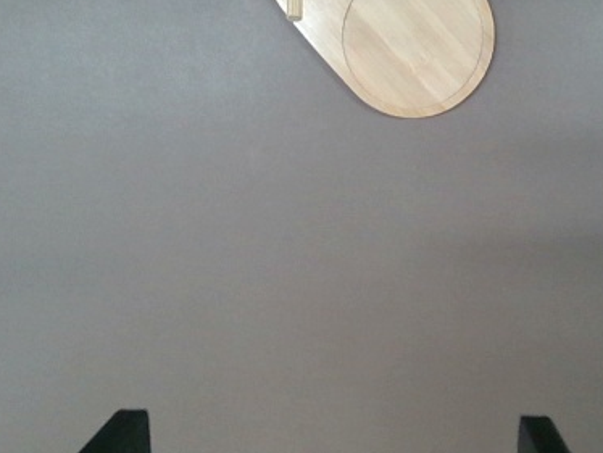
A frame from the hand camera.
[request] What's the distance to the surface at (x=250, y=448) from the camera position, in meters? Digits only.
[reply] 0.636
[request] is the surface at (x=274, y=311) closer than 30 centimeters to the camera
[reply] No
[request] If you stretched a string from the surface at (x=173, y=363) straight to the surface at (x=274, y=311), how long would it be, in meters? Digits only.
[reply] 0.114
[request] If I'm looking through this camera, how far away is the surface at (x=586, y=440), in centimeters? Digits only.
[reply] 59.0
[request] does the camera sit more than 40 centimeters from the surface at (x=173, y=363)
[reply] Yes
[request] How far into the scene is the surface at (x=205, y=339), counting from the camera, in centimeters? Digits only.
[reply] 61.7
